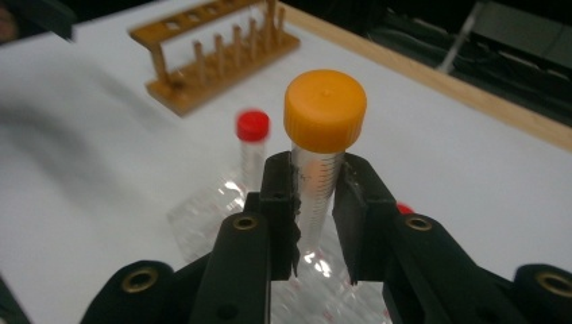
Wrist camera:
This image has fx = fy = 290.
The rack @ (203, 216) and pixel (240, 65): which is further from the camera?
Pixel (240, 65)
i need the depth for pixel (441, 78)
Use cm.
About 49.4 cm
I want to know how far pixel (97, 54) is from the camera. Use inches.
About 16.5 in
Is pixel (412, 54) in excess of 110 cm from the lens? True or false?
True
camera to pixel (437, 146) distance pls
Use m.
About 0.358 m
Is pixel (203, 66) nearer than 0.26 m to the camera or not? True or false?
False
